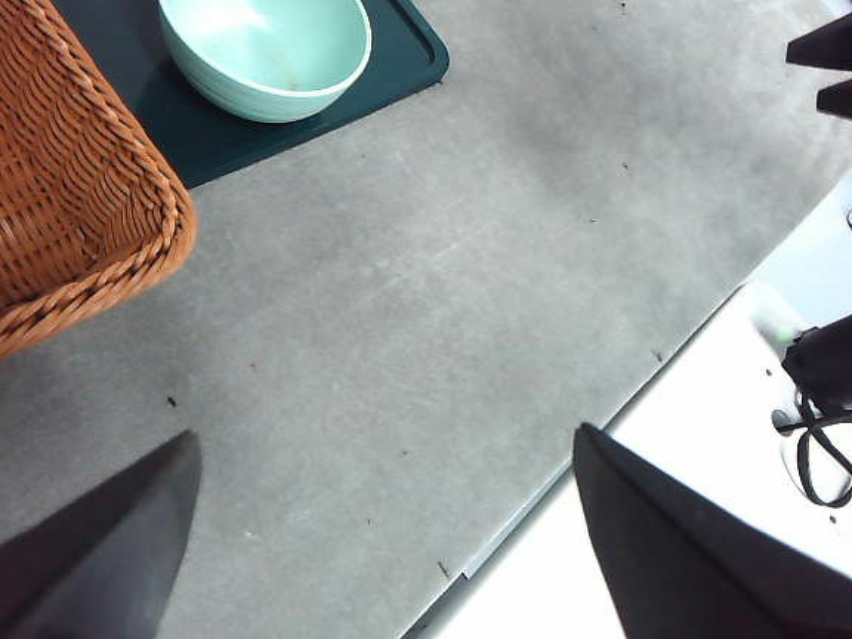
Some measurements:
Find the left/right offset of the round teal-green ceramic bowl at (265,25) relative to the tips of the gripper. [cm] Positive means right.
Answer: -8.1
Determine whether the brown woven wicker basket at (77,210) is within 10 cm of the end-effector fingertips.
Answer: No.
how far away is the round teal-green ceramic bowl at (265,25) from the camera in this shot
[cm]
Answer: 43.3
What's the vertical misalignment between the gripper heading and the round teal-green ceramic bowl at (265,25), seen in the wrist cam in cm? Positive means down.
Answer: -7.5
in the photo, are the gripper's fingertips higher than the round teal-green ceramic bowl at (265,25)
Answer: No.
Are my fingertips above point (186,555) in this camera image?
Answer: Yes.
